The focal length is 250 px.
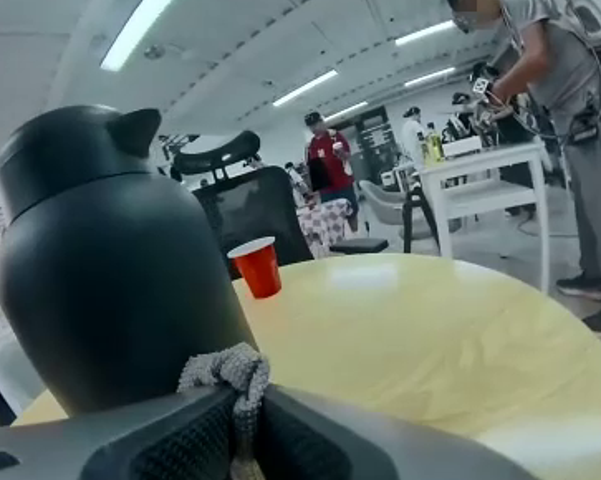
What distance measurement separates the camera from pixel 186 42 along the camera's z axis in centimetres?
222.1

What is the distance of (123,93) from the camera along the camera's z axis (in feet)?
8.142

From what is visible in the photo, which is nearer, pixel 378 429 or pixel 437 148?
pixel 378 429

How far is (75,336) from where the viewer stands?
0.241ft

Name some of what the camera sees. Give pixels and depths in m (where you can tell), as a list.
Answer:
- small grey knitted cloth (237,366): 0.098 m
- matte black kettle (106,277)
- red plastic cup (255,267): 0.355 m

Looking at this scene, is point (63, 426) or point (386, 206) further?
point (386, 206)

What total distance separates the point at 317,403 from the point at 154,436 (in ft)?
0.203

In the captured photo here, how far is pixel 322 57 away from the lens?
3.782 m

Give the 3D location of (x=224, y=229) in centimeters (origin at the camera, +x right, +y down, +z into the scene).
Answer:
(-29.7, -4.5, 95.1)

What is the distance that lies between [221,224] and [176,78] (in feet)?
10.262

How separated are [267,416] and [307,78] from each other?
211.38 inches

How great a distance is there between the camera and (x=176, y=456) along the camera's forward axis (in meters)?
0.063

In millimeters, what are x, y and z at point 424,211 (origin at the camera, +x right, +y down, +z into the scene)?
(697, -165, 1378)

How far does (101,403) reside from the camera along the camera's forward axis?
89 millimetres

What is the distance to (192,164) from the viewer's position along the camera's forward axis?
892 millimetres

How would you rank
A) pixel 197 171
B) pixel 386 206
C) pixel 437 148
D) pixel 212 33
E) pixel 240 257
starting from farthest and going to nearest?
pixel 212 33
pixel 386 206
pixel 437 148
pixel 197 171
pixel 240 257

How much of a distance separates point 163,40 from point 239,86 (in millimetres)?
1835

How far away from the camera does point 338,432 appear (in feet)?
0.238
